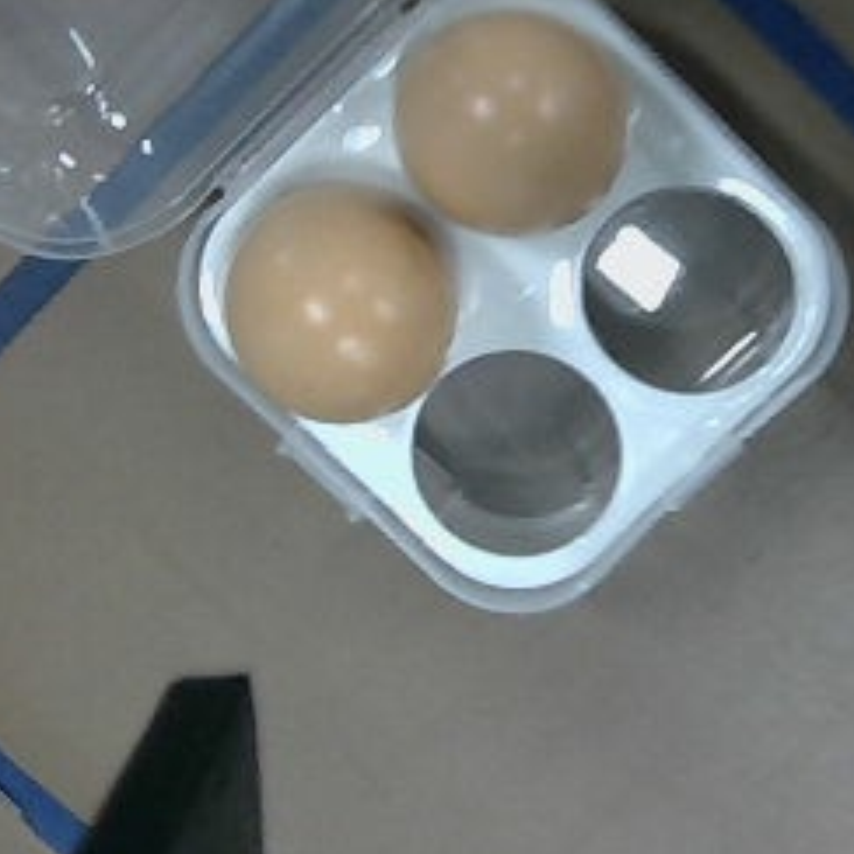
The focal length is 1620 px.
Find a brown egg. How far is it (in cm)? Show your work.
Location: (337, 295)
Edge pixels: (339, 187), (339, 421)
Apparent size = 421 - 187 = 234 px
True size ≈ 4.2 cm
Distance = focal length * true size / apparent size = 1620 * 4.2 / 234 = 29.1 cm
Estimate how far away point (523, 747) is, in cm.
35.4
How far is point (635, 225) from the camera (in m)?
0.313
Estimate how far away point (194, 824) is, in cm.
12.0
